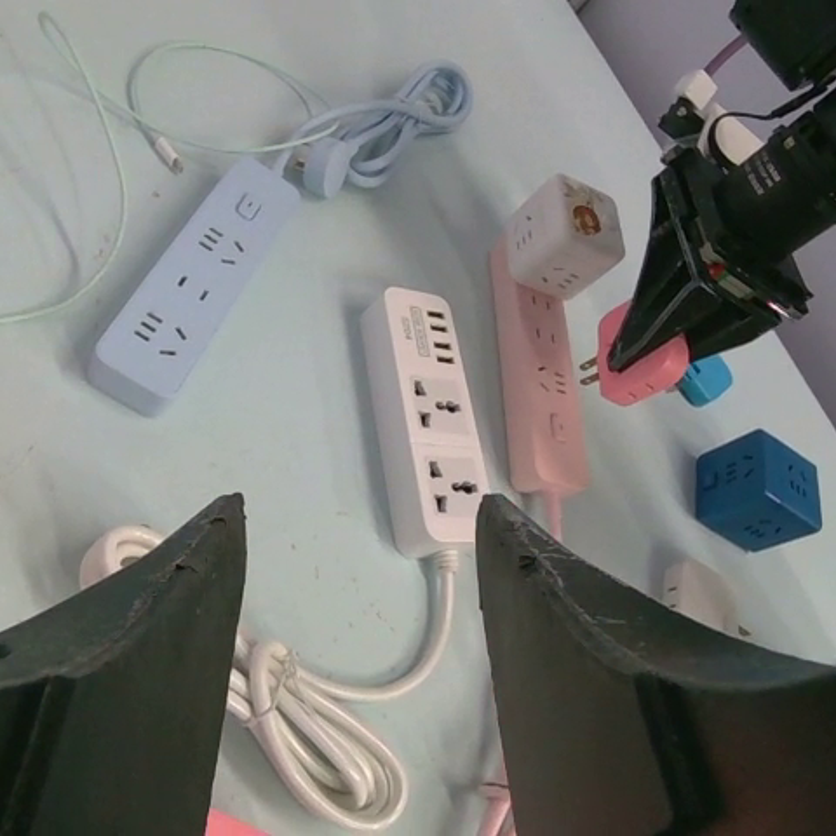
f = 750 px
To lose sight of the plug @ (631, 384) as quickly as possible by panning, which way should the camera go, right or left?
Left.
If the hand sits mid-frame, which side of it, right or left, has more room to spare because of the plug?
Left.
